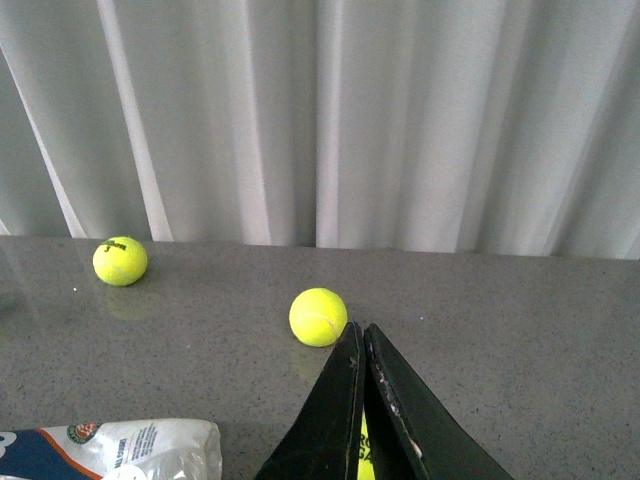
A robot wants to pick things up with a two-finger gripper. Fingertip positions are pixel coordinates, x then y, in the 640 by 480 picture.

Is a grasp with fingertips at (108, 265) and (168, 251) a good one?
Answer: No

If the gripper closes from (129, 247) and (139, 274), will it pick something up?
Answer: Yes

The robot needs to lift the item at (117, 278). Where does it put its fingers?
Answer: [[87, 268], [153, 255]]

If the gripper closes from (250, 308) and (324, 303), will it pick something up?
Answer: No

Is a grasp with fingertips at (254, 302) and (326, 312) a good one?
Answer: No

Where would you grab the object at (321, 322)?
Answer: [[280, 316], [356, 323]]

